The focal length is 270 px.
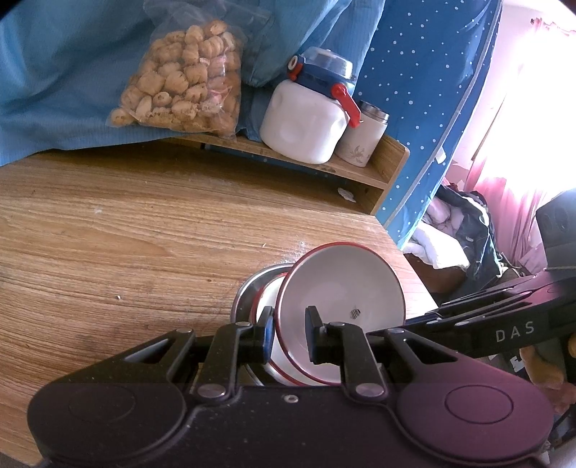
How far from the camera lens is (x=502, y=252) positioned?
5.595 feet

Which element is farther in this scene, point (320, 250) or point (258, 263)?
point (258, 263)

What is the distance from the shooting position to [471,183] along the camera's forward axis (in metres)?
2.33

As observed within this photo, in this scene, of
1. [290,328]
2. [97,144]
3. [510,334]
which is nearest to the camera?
[510,334]

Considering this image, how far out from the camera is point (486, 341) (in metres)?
0.10

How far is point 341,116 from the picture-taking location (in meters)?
0.32

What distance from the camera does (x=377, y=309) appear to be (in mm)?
172

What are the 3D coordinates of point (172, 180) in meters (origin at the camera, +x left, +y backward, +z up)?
(0.160, -0.332, 0.092)

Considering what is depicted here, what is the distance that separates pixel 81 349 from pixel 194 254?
142mm

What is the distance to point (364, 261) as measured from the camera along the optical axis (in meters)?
0.17

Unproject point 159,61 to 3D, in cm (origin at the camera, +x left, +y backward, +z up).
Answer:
(15.3, -22.9, 21.8)

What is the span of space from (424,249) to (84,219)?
1288 millimetres

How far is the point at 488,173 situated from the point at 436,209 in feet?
5.11

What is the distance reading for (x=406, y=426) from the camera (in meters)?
0.04

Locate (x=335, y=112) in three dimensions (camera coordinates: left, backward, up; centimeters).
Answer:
(-5.7, -30.8, 17.2)

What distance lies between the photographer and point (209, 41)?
0.764 ft

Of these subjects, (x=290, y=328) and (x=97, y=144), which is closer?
(x=290, y=328)

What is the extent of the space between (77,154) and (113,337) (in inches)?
12.46

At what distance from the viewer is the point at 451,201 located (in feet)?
4.47

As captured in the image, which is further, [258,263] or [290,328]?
[258,263]

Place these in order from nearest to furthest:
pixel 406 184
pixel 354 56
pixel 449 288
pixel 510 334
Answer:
1. pixel 510 334
2. pixel 354 56
3. pixel 406 184
4. pixel 449 288

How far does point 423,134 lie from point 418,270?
3.058ft

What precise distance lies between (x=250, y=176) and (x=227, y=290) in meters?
0.24
